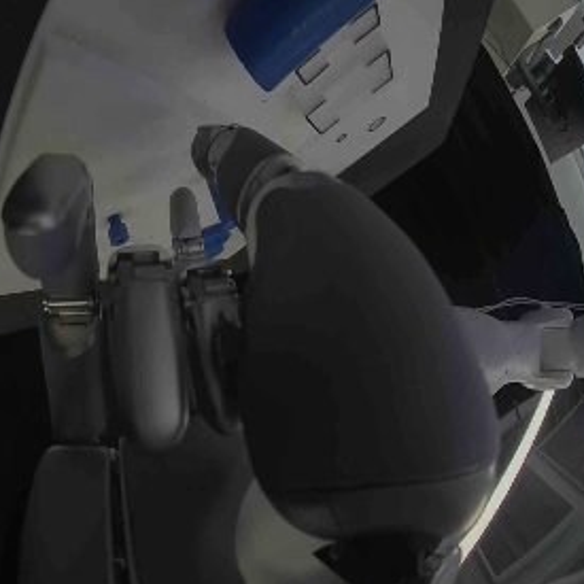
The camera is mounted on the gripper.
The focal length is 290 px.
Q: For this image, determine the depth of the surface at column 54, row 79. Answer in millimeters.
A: 68 mm
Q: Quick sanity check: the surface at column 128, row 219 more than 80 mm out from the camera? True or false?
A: true
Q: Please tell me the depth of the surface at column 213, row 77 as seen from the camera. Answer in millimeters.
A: 129 mm
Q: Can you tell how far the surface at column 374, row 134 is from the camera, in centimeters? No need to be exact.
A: 33 cm
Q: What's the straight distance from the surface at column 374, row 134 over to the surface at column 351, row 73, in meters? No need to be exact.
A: 0.19 m
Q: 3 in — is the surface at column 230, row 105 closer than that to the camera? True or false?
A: false
